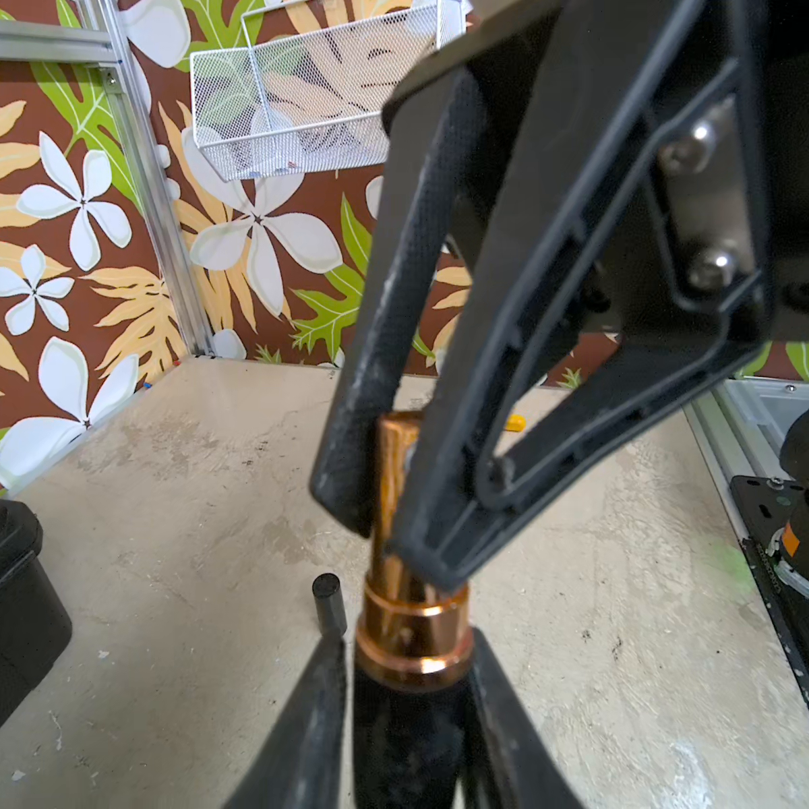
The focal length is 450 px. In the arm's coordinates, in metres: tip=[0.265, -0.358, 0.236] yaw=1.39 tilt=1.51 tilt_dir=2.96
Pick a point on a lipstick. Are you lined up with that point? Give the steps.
Lipstick: pixel (410, 638)
Going straight down, the gripper lands at: (406, 653)
Offset right in the image ~ 0.002 m
Offset up in the image ~ -0.016 m (measured in the arm's xy plane; from this camera angle, the point appears above the landing spot)
Image right, in the arm's axes = (cos(yaw), sin(yaw)) = (cos(1.39), sin(1.39)) = (0.180, 0.984)
Image up, in the arm's axes = (-sin(yaw), cos(yaw)) = (-0.984, 0.180)
Move = offset right * image right + offset up * image up = 0.002 * (0.180, 0.984) + (-0.016) * (-0.984, 0.180) = (0.016, -0.001) m
Target = tip + move = (0.265, -0.358) + (0.016, -0.001) = (0.281, -0.359) m
Length of the move = sqrt(0.016**2 + (-0.001)**2) = 0.016 m
Lined up (within 0.02 m)? 0.016 < 0.02, so yes
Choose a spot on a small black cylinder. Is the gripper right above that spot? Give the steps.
Small black cylinder: pixel (330, 601)
Going straight down, the gripper lands at: (406, 653)
Offset right in the image ~ -0.065 m
Offset up in the image ~ 0.149 m
Image right, in the arm's axes = (cos(yaw), sin(yaw)) = (cos(1.39), sin(1.39)) = (0.180, 0.984)
Image up, in the arm's axes = (-sin(yaw), cos(yaw)) = (-0.984, 0.180)
Move = offset right * image right + offset up * image up = -0.065 * (0.180, 0.984) + 0.149 * (-0.984, 0.180) = (-0.158, -0.037) m
Target = tip + move = (0.265, -0.358) + (-0.158, -0.037) = (0.107, -0.395) m
Length of the move = sqrt((-0.158)**2 + (-0.037)**2) = 0.162 m
Lined up (within 0.02 m)? 0.162 >= 0.02, so no
